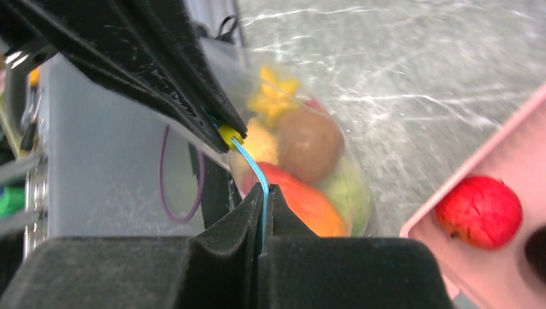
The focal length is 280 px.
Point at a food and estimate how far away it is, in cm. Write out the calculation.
Location: (478, 212)
Opposite edges: (458, 238), (509, 187)
Span in pixels = √((509 - 458)² + (238 - 187)²) = 72 px
Physical span ≈ 6.4 cm
Depth = focal length × physical span / span in pixels = 280 × 6.4 / 72 = 24.9 cm
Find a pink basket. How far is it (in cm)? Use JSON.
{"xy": [492, 275], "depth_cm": 28.6}
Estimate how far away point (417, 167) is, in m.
0.332
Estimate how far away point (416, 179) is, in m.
0.330
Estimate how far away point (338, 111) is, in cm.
38.0
